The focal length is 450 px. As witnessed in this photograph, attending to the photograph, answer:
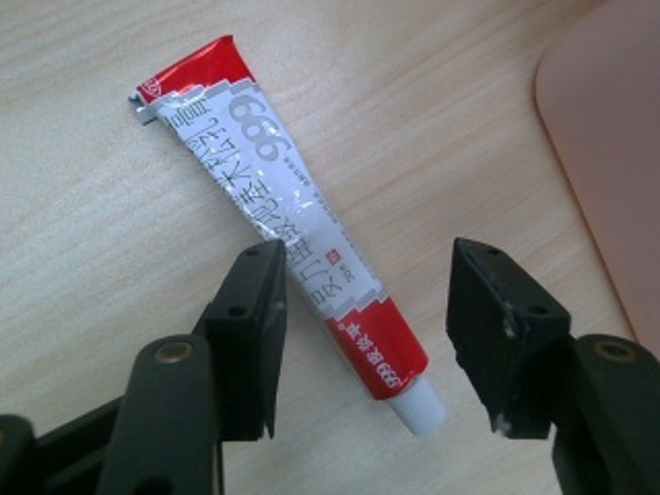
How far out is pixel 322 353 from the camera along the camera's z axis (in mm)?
143

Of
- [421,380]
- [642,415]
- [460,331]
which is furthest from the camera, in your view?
[421,380]

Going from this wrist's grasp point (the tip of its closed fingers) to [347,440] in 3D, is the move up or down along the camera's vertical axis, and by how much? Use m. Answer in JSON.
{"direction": "down", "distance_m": 0.056}

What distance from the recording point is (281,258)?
9.6cm

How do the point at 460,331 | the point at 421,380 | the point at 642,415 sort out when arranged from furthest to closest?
1. the point at 421,380
2. the point at 460,331
3. the point at 642,415

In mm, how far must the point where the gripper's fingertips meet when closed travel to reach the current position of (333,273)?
10

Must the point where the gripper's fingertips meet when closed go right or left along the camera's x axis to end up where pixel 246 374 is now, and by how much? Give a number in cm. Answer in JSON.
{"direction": "left", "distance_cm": 2.2}

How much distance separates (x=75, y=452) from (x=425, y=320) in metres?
0.113

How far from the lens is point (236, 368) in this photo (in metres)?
0.074

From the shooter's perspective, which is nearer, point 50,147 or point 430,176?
point 50,147

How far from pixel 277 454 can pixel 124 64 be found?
0.125m

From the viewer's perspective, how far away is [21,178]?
0.392ft

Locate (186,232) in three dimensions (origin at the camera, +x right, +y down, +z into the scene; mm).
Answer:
(-42, -5, 131)

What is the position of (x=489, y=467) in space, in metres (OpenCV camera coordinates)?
(0.058, 0.079, 0.161)

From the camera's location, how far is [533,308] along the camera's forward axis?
0.237ft

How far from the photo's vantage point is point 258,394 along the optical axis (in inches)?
2.94

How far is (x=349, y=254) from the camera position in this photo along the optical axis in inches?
4.74

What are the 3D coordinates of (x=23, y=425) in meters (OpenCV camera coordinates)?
(-0.038, 0.022, 0.055)

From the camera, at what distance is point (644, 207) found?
0.442 feet

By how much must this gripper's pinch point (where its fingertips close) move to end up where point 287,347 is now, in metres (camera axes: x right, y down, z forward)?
(-0.022, 0.024, 0.026)

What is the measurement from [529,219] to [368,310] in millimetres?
75

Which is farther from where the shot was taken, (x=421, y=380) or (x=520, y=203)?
(x=520, y=203)

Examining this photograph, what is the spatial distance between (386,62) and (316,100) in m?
0.026

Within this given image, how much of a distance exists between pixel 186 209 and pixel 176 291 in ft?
0.080

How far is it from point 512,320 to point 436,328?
83 mm

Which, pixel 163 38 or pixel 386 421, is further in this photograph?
pixel 386 421

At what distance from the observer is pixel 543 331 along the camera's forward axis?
70mm
